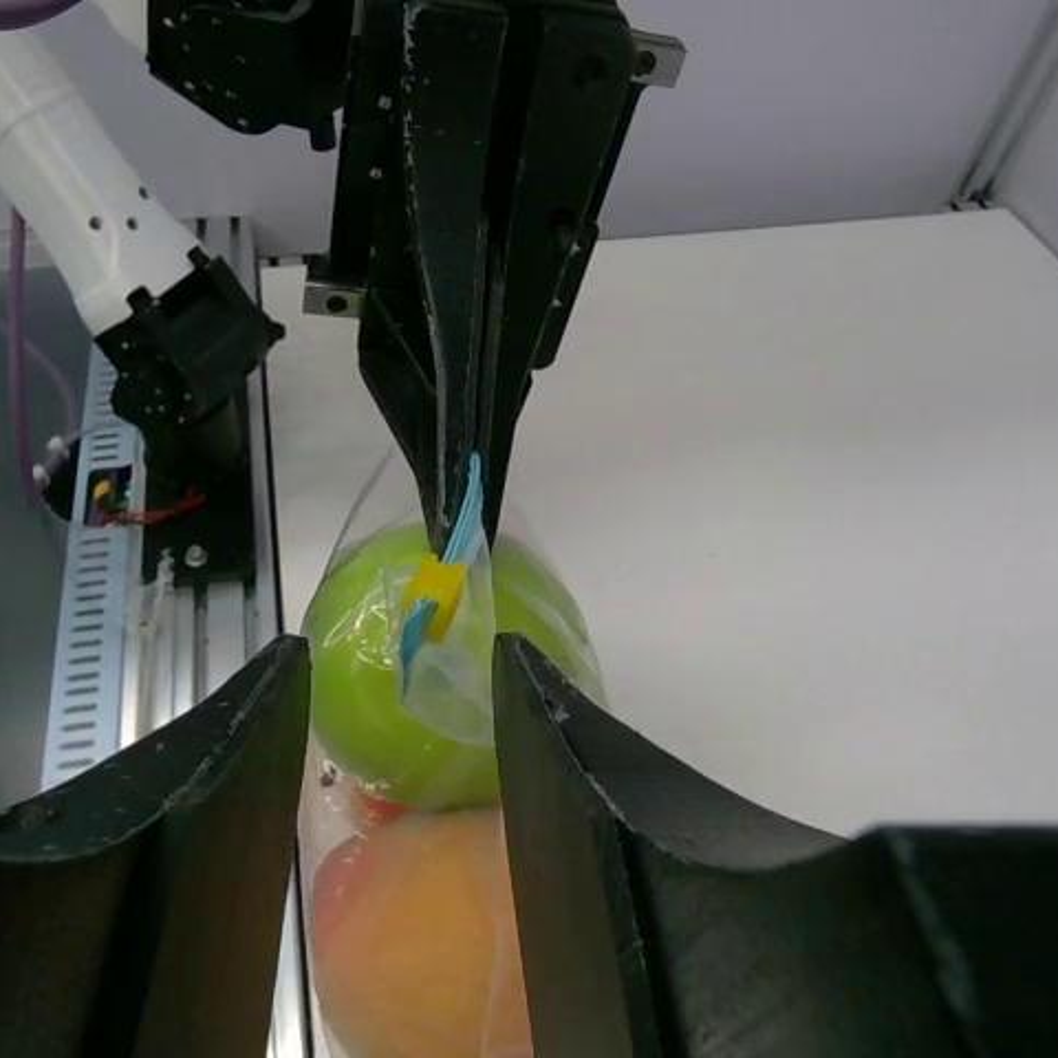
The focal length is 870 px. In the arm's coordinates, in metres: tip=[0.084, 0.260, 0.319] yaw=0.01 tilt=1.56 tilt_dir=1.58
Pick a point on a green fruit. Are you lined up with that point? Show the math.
Green fruit: at (413, 765)
Spot straight below the gripper: (385, 1017)
Error right in the picture: about 0.004 m
Error up in the picture: about 0.007 m
Picture right, in the arm's axes = (cos(yaw), sin(yaw)) = (cos(0.01), sin(0.01)) = (1.000, 0.010)
Picture up, in the arm's axes = (-sin(yaw), cos(yaw)) = (-0.010, 1.000)
Move = error right * picture right + error up * picture up = 0.004 * (1.000, 0.010) + 0.007 * (-0.010, 1.000) = (0.004, 0.007) m
Target = tip + move = (0.084, 0.260) + (0.004, 0.007) = (0.088, 0.267) m
Length of the move = sqrt(0.004^2 + 0.007^2) = 0.008 m
Lined up (within 0.02 m)? 0.008 < 0.02, so yes
